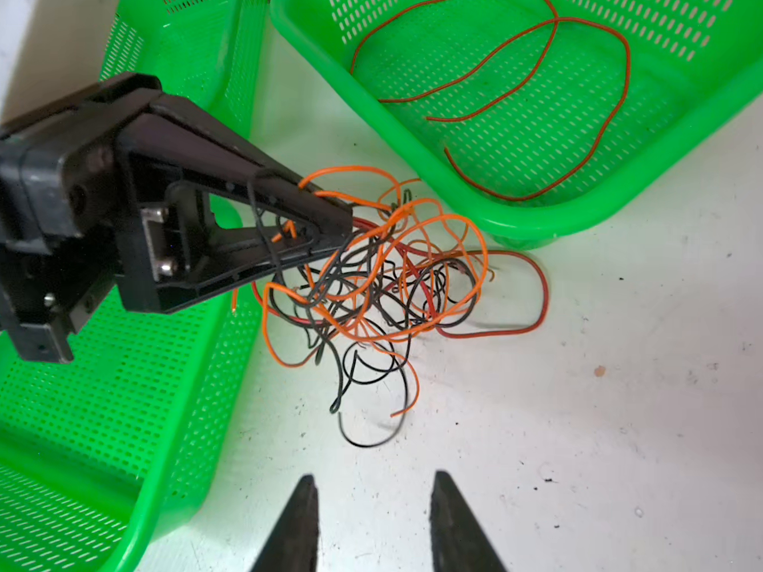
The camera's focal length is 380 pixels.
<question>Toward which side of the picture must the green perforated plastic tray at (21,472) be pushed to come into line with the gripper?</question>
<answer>right</answer>
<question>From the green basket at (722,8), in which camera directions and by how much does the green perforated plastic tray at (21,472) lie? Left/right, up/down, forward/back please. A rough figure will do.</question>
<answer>left by 557 millimetres / down by 340 millimetres / forward by 68 millimetres</answer>
